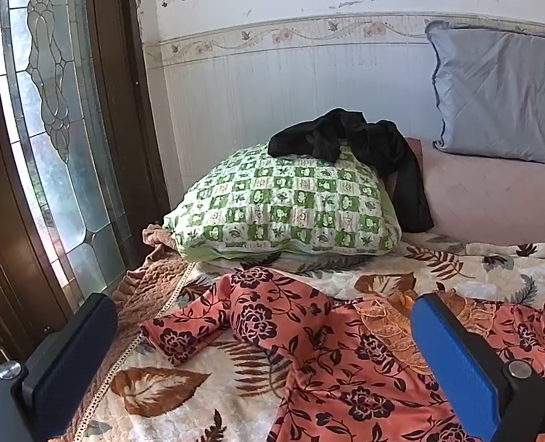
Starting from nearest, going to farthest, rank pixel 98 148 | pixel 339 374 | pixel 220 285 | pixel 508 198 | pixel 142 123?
1. pixel 339 374
2. pixel 220 285
3. pixel 508 198
4. pixel 98 148
5. pixel 142 123

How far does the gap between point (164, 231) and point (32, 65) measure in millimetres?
611

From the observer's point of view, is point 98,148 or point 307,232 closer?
point 307,232

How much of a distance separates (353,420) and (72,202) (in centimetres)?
95.2

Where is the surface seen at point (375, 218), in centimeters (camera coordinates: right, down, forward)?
(21.7, -0.4, 71.1)

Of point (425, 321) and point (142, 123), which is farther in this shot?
point (142, 123)

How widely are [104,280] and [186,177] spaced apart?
546 mm

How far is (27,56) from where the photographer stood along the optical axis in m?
0.69

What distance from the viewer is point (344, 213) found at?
0.72 meters

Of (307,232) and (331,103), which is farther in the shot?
(331,103)

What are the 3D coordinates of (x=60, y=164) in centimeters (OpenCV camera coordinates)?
(-62.7, -15.8, 87.6)

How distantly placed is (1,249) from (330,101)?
1057 millimetres

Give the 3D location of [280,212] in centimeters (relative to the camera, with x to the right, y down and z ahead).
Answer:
(1.7, -1.8, 73.1)

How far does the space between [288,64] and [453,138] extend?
565 millimetres

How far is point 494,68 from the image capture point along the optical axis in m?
0.72

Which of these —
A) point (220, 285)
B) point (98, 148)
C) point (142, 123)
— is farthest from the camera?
point (142, 123)

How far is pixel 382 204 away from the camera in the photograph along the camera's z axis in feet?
2.62

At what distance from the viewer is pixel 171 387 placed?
485 millimetres

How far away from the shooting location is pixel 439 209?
77.5 cm

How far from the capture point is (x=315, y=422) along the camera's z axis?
418mm

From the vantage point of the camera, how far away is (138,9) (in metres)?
1.01

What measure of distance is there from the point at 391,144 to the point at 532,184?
40.2 centimetres

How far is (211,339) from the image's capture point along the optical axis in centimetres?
59.0
